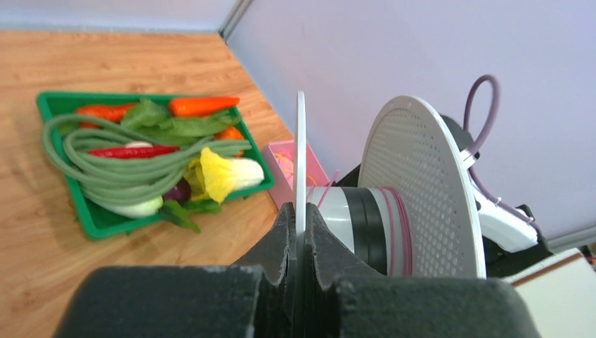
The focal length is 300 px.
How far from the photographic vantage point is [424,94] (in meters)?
0.77

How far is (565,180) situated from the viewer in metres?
0.68

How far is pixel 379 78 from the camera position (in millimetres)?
812

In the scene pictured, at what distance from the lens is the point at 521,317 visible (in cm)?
3.1

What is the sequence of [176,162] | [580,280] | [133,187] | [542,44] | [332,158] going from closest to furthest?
1. [133,187]
2. [176,162]
3. [542,44]
4. [332,158]
5. [580,280]

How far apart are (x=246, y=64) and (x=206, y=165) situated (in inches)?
23.61

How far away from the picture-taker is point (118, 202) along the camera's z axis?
0.43 metres

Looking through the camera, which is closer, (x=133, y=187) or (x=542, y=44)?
(x=133, y=187)

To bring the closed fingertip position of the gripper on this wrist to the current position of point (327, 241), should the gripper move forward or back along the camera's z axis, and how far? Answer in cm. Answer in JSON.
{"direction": "back", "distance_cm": 5.5}

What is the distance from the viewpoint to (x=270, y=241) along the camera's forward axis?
94mm

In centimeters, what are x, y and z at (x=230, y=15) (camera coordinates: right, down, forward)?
(-22.9, -48.9, 94.4)

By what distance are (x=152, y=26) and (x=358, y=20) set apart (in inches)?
20.81

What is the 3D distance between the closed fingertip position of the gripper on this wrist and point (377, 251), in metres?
0.05

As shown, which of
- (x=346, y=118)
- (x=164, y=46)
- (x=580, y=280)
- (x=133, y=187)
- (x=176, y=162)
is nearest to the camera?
(x=133, y=187)

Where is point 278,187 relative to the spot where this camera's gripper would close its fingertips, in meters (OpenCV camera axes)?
(-0.057, 0.020, 0.572)

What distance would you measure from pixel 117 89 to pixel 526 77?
864 mm

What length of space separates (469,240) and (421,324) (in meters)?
0.09

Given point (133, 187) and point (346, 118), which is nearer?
point (133, 187)

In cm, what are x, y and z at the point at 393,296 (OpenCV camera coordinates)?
(0.9, 1.3, 3.2)

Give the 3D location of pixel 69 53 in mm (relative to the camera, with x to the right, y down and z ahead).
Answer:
(-453, -230, 583)

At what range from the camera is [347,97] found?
2.867 ft

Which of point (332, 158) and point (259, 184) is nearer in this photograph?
point (259, 184)

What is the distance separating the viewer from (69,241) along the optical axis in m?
0.43

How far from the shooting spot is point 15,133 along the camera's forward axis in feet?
1.50

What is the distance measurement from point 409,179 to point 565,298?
2.58 m

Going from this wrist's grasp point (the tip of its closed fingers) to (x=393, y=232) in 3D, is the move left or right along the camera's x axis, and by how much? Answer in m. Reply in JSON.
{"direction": "right", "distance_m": 0.049}

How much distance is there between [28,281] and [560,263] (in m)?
2.55
